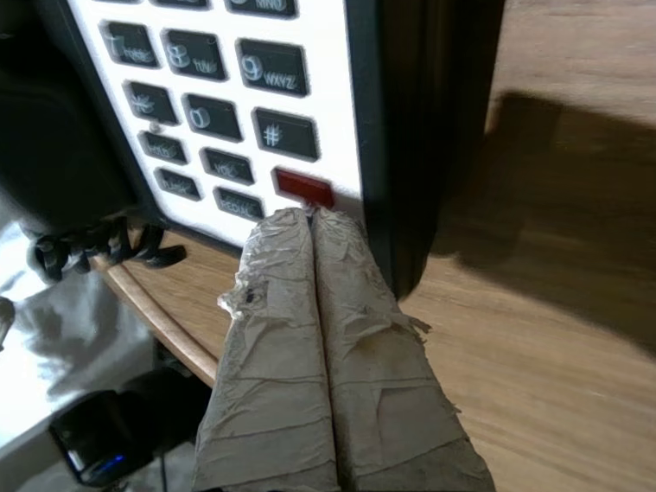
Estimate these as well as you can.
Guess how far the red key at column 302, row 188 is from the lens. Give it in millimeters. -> Maybe 132 millimeters.
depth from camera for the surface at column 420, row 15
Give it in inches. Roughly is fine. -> It's about 4 inches away.
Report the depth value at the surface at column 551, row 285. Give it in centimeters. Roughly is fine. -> About 15 centimeters from the camera.
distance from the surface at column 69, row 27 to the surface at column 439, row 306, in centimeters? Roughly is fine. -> Approximately 13 centimeters.
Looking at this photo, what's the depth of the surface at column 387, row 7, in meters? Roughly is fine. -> That's 0.10 meters.
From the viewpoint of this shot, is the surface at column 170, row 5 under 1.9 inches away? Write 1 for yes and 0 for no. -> 0
